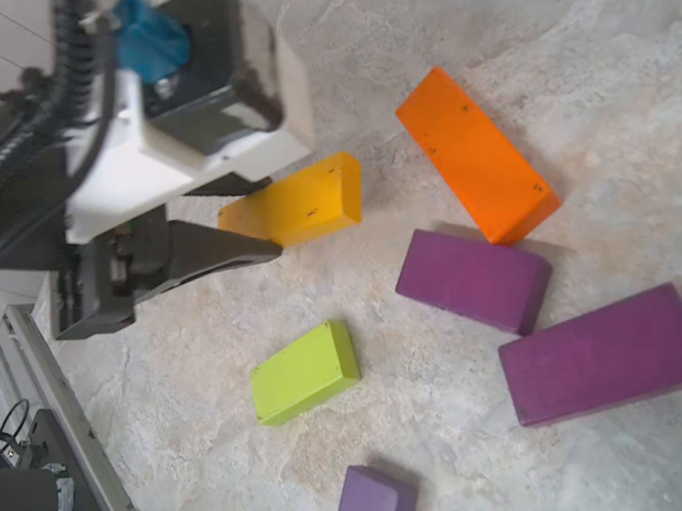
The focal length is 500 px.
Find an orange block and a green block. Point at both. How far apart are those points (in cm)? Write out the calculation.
Orange block: at (507, 197), depth ≈ 20.4 cm
Green block: at (309, 371), depth ≈ 25.7 cm
Offset across the image ≈ 11.1 cm
Depth offset = 25.7 − 20.4 = 5.3 cm
Total distance = √(offset across the image² + depth offset²) = √(11.1² + 5.3²) = 12.3 cm
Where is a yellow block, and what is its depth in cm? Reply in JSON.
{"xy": [309, 204], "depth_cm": 24.4}
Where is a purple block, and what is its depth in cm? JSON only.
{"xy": [626, 352], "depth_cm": 16.5}
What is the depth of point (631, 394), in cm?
16.2
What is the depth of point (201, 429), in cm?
32.8
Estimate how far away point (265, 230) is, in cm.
26.4
